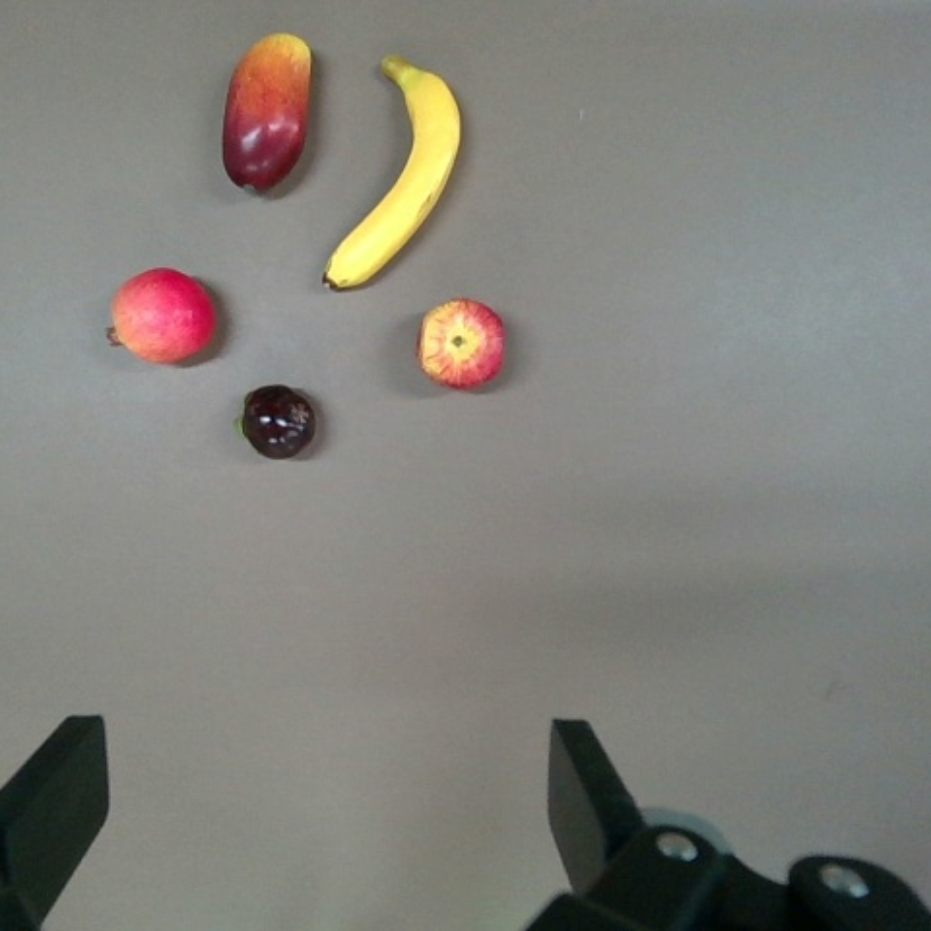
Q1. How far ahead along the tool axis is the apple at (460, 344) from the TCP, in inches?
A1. 16.5 inches forward.

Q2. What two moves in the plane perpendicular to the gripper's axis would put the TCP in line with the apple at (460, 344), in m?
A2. The gripper should go 0.075 metres to the right and 0.124 metres up.

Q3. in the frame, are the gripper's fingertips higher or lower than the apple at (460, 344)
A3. In the frame, the gripper's fingertips appear lower than the apple at (460, 344).

